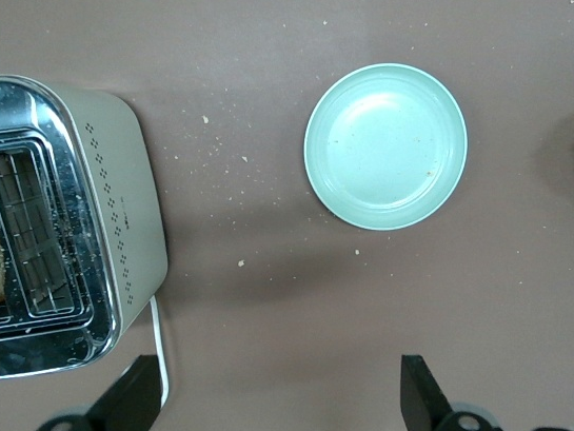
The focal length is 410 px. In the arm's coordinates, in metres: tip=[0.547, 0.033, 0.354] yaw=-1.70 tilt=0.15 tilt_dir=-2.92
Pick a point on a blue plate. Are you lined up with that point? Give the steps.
Blue plate: at (387, 141)
Going straight down, the gripper lands at: (284, 194)
Error right in the picture: about 0.128 m
Error up in the picture: about 0.063 m
Picture right, in the arm's axes = (cos(yaw), sin(yaw)) = (cos(-1.70), sin(-1.70)) = (-0.129, -0.992)
Picture up, in the arm's axes = (-sin(yaw), cos(yaw)) = (0.992, -0.129)
Move = error right * picture right + error up * picture up = 0.128 * (-0.129, -0.992) + 0.063 * (0.992, -0.129) = (0.046, -0.135) m
Goal = tip + move = (0.547, 0.033) + (0.046, -0.135) = (0.593, -0.102) m
Distance to move = sqrt(0.046^2 + (-0.135)^2) = 0.143 m
Lined up (within 0.02 m)? 0.143 >= 0.02, so no
